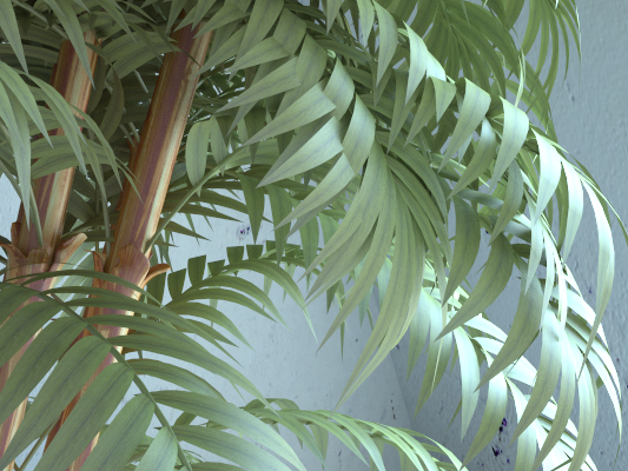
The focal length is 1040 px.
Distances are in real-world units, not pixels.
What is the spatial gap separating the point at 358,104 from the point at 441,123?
4.6 inches

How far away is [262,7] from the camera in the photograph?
571 millimetres

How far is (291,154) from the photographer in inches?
20.9

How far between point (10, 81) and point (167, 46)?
23 centimetres

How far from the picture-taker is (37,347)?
53 centimetres

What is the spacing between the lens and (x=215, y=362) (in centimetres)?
59

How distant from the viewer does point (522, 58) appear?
750 mm

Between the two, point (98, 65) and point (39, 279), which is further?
point (98, 65)

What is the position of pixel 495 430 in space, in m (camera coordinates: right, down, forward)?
(0.11, 0.11, 0.62)

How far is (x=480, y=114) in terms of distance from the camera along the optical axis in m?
0.53

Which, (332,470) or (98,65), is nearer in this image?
(98,65)

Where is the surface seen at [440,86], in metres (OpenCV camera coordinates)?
(0.07, -0.08, 0.55)

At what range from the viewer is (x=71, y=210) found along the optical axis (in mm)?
750

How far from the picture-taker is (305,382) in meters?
2.37

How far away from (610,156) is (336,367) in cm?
93

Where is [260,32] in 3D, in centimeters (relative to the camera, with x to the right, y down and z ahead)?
(-3, -11, 56)

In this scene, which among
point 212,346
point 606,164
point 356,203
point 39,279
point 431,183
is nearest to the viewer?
point 356,203

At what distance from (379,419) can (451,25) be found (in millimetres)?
1824

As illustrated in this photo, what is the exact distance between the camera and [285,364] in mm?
2324

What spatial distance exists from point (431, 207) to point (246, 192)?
174mm

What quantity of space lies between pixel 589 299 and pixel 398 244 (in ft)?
4.96

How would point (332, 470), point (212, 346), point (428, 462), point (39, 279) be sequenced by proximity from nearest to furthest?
point (39, 279) < point (428, 462) < point (212, 346) < point (332, 470)
